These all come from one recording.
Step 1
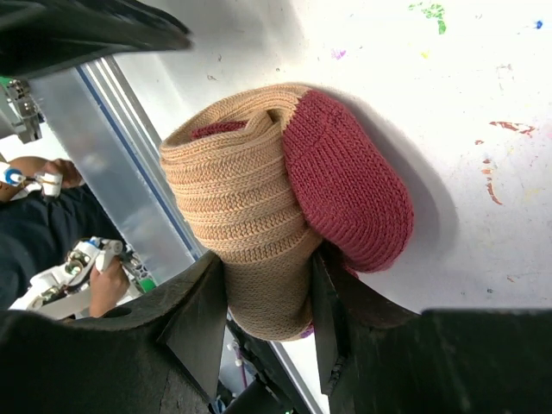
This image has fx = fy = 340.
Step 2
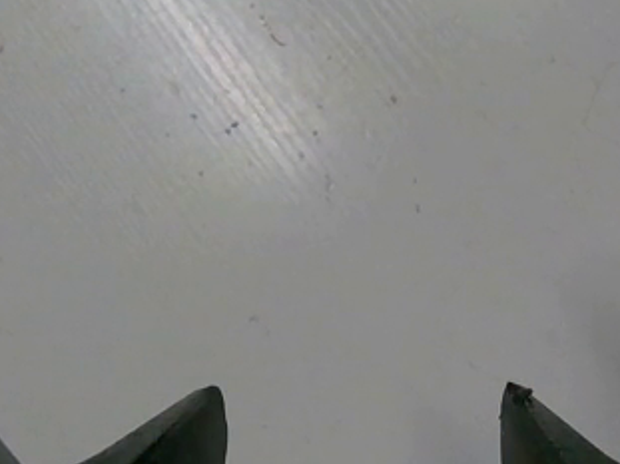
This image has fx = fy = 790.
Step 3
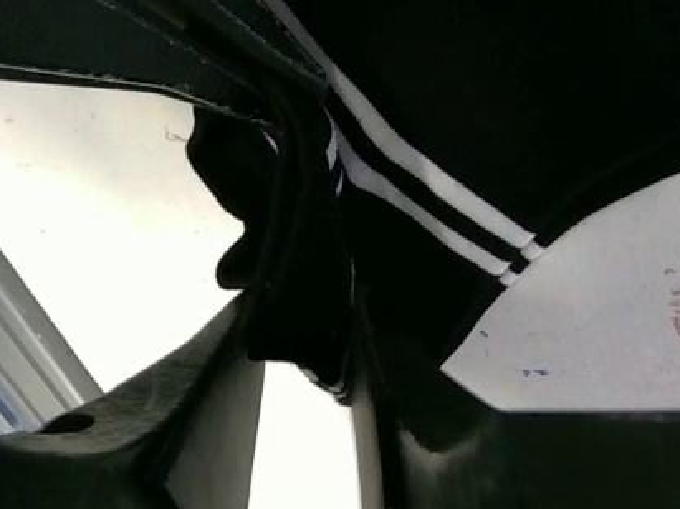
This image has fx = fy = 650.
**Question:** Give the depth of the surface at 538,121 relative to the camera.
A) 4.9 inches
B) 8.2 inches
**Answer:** A

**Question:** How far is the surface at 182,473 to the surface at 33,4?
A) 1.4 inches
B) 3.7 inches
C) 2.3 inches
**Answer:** C

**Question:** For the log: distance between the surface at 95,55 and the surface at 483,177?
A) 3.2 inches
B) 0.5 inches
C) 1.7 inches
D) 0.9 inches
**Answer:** A

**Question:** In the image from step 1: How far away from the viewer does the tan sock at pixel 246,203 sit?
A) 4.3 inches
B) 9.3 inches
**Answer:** A

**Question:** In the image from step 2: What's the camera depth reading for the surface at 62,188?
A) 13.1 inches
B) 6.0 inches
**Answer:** A

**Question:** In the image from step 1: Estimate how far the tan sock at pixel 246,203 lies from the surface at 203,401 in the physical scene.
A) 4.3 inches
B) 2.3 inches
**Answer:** B

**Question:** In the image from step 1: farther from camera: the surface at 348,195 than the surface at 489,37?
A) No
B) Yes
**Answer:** B

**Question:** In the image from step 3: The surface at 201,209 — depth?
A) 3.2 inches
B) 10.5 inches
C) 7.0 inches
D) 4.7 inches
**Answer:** C

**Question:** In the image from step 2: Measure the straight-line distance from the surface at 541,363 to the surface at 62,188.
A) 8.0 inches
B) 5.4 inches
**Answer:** A

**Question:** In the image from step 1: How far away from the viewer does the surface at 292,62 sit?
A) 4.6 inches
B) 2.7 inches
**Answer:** A

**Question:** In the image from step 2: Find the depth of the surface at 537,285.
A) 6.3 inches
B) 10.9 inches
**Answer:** B

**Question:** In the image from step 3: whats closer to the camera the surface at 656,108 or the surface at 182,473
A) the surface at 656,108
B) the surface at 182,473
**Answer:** B

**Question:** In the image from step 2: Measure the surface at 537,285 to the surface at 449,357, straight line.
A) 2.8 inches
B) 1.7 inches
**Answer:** B

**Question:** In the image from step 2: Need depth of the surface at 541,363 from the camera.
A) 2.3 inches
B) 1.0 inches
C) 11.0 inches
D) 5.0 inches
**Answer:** C

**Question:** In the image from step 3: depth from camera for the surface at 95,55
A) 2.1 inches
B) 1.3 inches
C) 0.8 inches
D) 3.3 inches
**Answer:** D

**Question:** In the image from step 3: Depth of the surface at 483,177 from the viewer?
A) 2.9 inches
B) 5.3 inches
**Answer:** B

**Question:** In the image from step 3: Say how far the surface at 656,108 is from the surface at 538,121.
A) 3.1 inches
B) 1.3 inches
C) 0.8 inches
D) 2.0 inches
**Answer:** C

